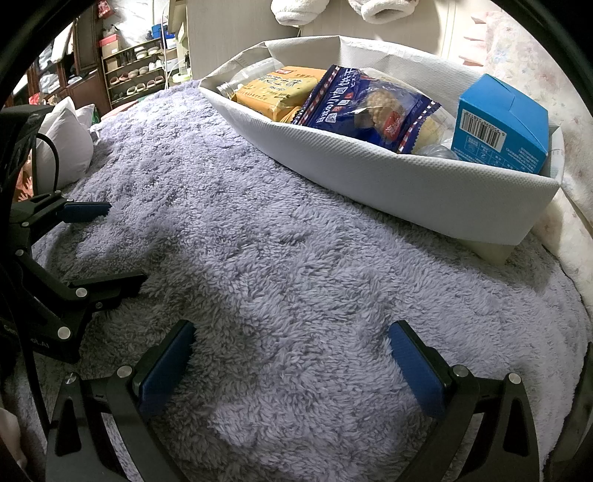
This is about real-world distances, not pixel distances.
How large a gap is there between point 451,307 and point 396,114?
4.15 inches

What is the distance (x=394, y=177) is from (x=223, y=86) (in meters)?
0.210

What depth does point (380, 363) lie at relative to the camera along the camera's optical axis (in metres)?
0.082

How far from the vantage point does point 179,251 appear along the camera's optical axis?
0.381 ft

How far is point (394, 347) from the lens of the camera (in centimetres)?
8.5

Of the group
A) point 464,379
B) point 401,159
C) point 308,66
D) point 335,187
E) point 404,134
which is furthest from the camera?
point 308,66

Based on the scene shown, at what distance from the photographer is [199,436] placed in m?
0.064

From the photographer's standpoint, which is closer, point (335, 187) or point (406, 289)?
point (406, 289)

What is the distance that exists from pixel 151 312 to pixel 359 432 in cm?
10.9

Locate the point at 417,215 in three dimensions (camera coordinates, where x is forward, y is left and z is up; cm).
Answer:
(10.6, -6.5, 2.2)

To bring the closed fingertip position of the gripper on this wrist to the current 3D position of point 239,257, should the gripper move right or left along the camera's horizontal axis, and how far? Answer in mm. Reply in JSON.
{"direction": "left", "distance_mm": 28}

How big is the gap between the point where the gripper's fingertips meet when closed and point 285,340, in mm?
41

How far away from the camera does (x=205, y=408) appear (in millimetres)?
72

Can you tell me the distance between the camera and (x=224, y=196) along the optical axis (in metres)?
0.140

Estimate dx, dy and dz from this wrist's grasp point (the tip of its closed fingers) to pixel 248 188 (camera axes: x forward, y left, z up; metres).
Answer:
(0.015, 0.031, 0.082)

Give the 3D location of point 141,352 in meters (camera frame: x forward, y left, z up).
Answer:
(0.083, 0.071, -0.045)

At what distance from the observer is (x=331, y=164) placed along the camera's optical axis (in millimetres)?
108

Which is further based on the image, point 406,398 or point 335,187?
point 335,187

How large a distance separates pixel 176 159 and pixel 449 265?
22.7cm

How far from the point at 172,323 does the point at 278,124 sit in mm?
114

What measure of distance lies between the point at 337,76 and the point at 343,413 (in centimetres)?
19.0

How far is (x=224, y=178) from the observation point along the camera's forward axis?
15.2 centimetres

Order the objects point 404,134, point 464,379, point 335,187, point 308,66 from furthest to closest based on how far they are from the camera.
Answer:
point 308,66 > point 335,187 > point 404,134 > point 464,379

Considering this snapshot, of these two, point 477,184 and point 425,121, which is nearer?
point 477,184

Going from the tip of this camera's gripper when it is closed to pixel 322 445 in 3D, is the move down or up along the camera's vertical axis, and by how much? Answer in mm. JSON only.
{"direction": "down", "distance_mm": 34}

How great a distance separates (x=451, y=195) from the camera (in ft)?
0.261

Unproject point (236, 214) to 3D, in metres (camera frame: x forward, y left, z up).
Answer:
(0.130, 0.033, 0.026)
